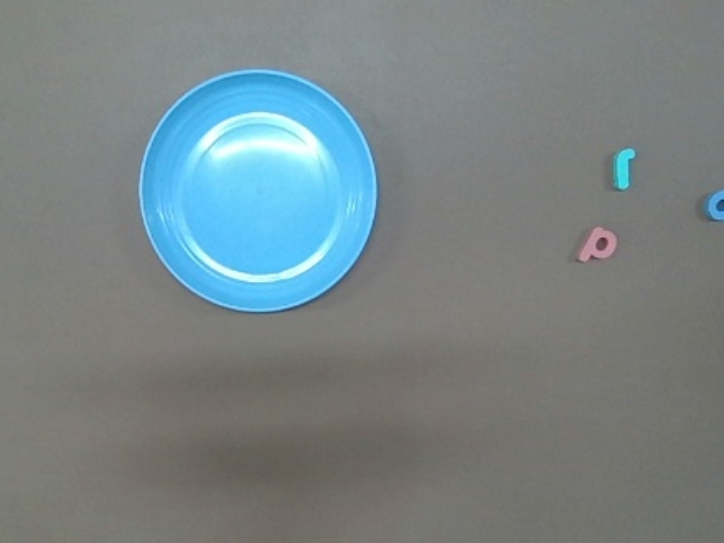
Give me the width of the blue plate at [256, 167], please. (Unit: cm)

19.6

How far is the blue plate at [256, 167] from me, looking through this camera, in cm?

54.6

